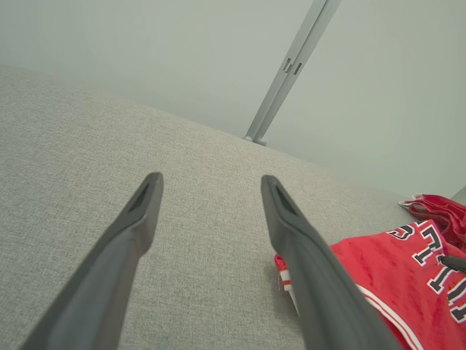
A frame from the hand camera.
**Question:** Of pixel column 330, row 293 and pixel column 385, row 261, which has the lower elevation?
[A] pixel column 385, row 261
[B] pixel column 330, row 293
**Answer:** [A]

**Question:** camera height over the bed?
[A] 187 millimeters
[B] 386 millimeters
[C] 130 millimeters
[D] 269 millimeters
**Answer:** [A]

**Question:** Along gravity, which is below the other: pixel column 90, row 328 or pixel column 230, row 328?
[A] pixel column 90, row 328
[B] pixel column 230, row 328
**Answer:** [B]

